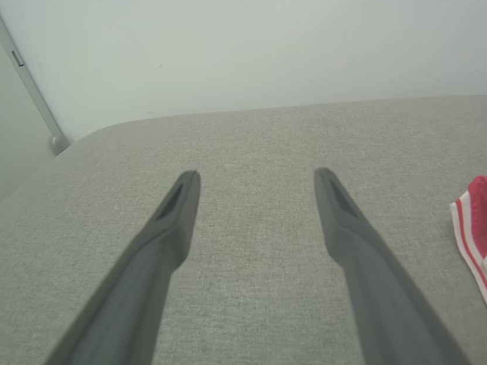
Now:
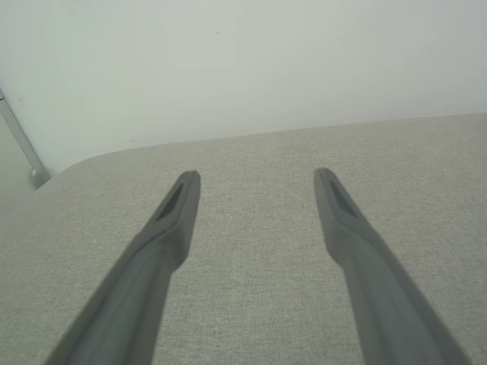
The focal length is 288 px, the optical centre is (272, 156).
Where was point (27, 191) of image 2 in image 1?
[46, 157]
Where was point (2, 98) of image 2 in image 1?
[22, 64]
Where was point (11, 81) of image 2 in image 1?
[31, 46]
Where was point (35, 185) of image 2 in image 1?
[55, 152]
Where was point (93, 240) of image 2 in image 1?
[114, 206]
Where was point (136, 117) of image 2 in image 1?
[155, 87]
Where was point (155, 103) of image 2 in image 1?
[174, 73]
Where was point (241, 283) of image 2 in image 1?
[267, 255]
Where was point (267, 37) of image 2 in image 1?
[294, 4]
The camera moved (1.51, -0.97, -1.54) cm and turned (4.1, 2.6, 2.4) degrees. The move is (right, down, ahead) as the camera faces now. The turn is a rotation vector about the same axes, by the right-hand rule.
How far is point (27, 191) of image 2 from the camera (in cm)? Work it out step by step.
Same point in image 1: (46, 157)
Lens distortion: too large to triangulate
Estimated depth ≈ 72.3 cm
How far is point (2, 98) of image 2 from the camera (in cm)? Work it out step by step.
Same point in image 1: (22, 64)
Lens distortion: too large to triangulate
Estimated depth ≈ 67.8 cm
